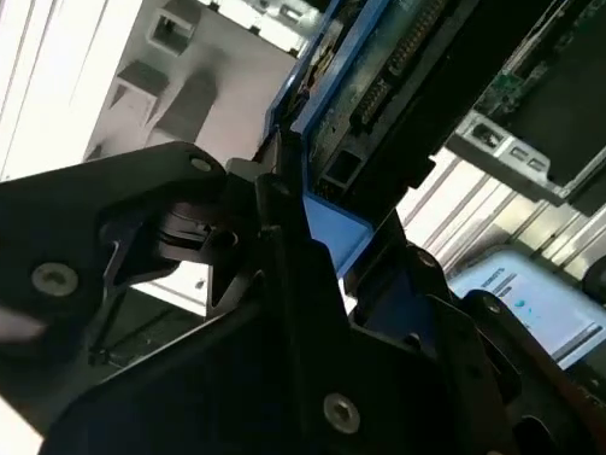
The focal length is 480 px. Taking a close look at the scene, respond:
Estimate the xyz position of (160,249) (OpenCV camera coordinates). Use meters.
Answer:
(-0.031, 0.005, 0.104)

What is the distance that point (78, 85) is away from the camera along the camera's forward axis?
44.4 cm

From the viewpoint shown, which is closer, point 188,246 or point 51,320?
point 51,320

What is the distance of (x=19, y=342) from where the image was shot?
62 mm

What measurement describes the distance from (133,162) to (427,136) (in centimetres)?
6.9

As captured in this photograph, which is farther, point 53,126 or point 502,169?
point 53,126

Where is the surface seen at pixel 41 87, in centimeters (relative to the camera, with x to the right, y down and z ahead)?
(-25.0, -13.4, 44.5)

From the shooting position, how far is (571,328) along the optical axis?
58.7 cm

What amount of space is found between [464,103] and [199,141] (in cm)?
38.6

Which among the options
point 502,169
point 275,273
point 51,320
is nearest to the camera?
point 51,320

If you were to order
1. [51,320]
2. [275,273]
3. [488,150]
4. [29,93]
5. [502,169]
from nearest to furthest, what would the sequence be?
[51,320], [275,273], [488,150], [502,169], [29,93]

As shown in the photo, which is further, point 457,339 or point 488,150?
point 488,150

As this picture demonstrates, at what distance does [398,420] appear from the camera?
0.075 metres

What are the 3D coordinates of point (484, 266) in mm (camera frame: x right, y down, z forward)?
(198, 42, 525)

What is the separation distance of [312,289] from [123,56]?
413mm

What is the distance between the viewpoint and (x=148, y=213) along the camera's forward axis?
9.3 cm

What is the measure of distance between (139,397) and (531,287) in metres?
0.561

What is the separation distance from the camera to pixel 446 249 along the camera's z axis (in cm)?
55.6

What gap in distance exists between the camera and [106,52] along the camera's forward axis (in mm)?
428

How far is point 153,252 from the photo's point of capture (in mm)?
103

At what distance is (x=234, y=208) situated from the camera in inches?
4.33

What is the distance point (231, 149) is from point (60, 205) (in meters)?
0.405

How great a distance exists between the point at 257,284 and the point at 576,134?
1.072 feet
